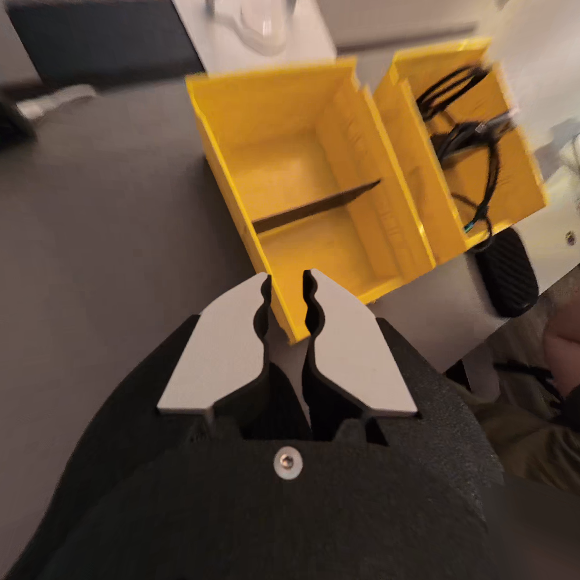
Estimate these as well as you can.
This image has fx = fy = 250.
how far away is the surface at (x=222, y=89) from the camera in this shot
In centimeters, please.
26 cm
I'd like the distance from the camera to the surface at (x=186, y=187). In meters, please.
0.33 m
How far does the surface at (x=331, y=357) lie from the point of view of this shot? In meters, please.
0.08 m
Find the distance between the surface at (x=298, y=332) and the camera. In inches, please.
11 in
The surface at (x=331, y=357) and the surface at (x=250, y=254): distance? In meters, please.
0.26 m
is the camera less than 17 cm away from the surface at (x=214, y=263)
no
